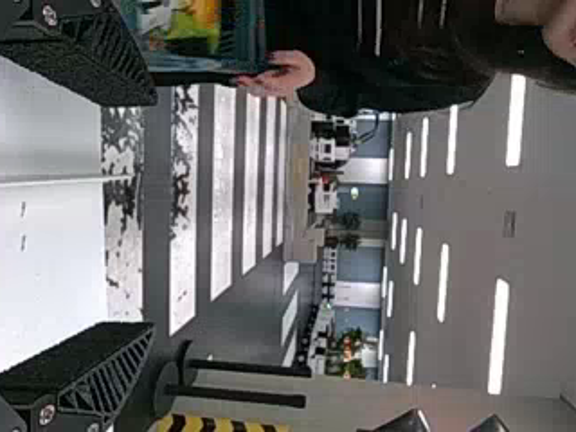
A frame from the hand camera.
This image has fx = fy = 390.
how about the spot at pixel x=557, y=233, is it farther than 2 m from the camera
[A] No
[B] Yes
[B] Yes

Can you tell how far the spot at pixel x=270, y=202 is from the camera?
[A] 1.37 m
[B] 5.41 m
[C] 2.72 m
[B] 5.41 m

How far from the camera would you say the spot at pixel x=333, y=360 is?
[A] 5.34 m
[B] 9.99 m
[B] 9.99 m

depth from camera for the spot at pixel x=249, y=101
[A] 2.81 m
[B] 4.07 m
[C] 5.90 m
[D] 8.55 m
[B] 4.07 m

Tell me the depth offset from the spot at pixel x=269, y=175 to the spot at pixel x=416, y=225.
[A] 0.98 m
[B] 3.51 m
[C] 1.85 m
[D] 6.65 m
[B] 3.51 m

